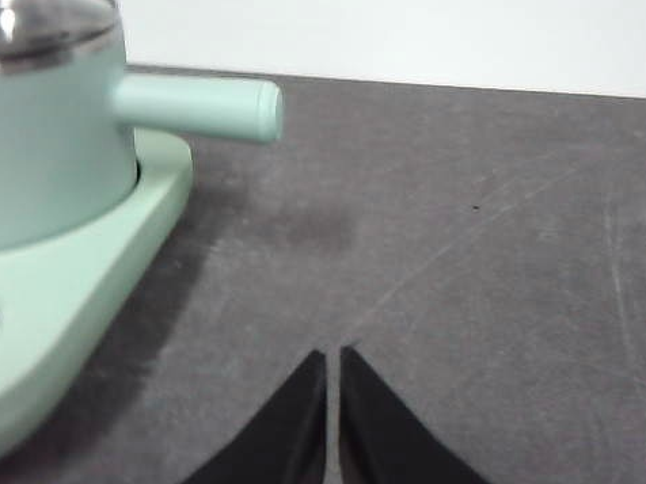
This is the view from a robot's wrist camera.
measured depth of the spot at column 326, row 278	37.4 centimeters.
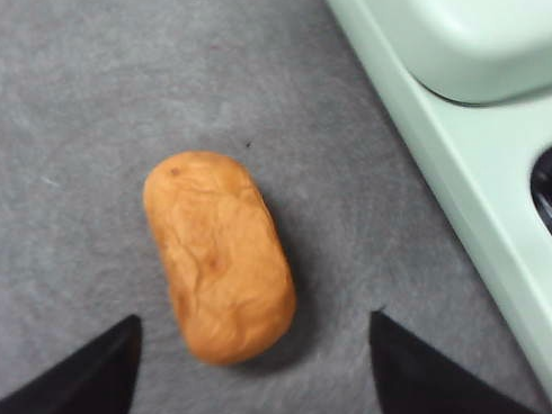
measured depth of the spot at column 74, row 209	24.1 centimeters.
